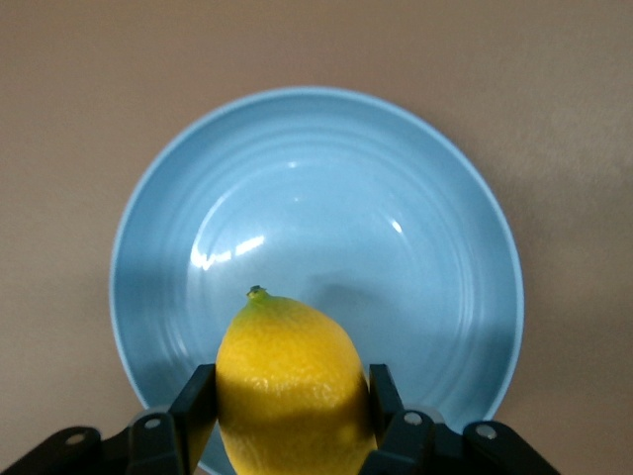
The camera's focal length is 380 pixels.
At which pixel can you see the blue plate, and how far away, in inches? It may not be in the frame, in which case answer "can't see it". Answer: column 326, row 198, 8 inches
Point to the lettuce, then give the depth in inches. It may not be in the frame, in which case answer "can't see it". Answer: can't see it
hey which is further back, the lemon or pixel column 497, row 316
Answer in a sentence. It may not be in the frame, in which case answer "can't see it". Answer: Given the lemon and pixel column 497, row 316, the farther one from the lens is pixel column 497, row 316.
